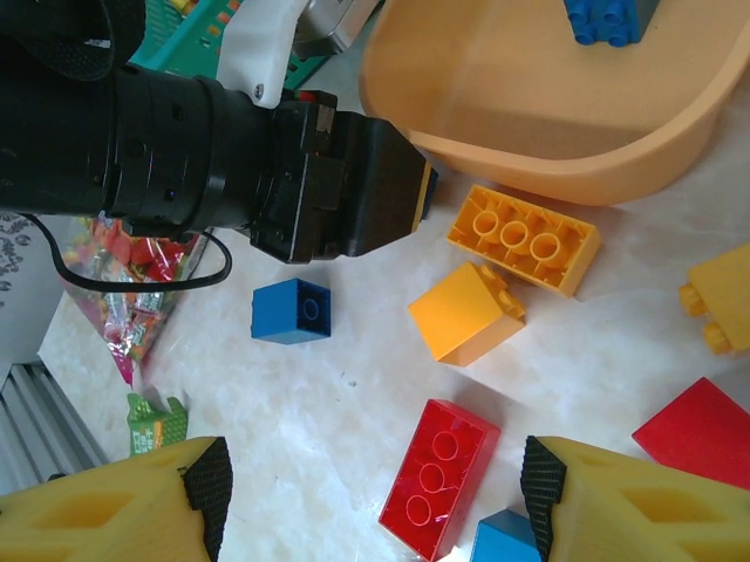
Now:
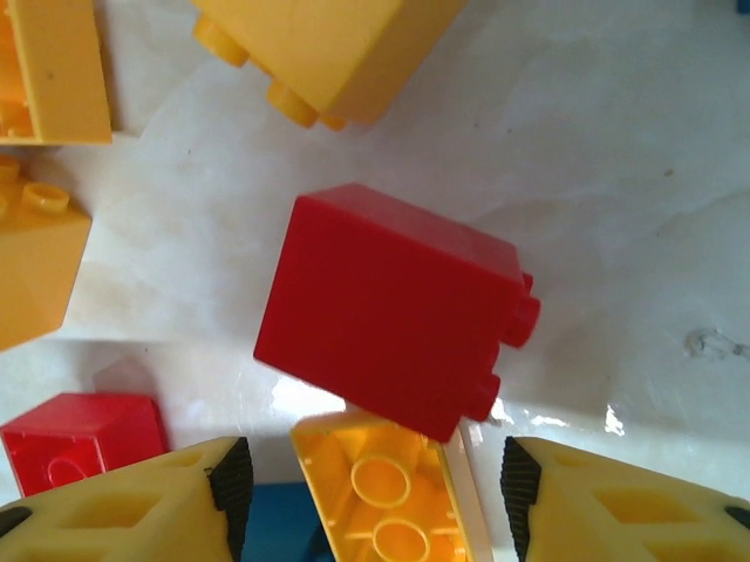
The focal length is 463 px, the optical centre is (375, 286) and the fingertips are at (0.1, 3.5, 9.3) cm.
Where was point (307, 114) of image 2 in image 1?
[723, 345]
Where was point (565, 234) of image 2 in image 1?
out of view
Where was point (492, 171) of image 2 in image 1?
out of view
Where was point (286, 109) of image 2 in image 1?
[714, 338]
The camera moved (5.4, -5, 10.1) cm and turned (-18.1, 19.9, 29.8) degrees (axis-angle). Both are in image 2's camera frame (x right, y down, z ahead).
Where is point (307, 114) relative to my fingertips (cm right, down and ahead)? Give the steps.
In image 1: (723, 345)
Lens distortion: small
Without the rotation = (723, 345) rotated by (18.1, -19.9, -29.8) degrees = (485, 81)
Parallax in x = 485 - 307 = 178 px
Pixels from centre = 485 - 375 = 110 px
Depth = (focal length × move right - pixels from centre × move ahead) / parallax = (463 × 5.4 - 110 × 10.1) / 178 = (2500.2 - 1111) / 178 = 1389.2 / 178 = 7.8 cm
Right of the camera = (x - centre x) × depth / focal length = (307 - 375) × 7.8 / 463 = -1.1 cm
Down from the camera = (y - centre y) × depth / focal length = (114 - 286) × 7.8 / 463 = -2.9 cm
From the fingertips = (right, down, depth) - fingertips = (-1.1, -2.9, 7.8) - (0.1, 3.5, 9.3) = (-1.2, -6.4, -1.5) cm
Is that point where the fingertips would close? no
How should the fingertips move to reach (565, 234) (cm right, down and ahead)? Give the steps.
In image 1: out of view, so can't triangulate
Estimated depth ≈ 9.4 cm
Right of the camera = (x - centre x) × depth / focal length = (565 - 375) × 9.4 / 463 = 3.9 cm
Down from the camera = (y - centre y) × depth / focal length = (234 - 286) × 9.4 / 463 = -1.1 cm
From the fingertips = (right, down, depth) - fingertips = (3.9, -1.1, 9.4) - (0.1, 3.5, 9.3) = (3.8, -4.6, 0.1) cm
Is that point where the fingertips would close? no
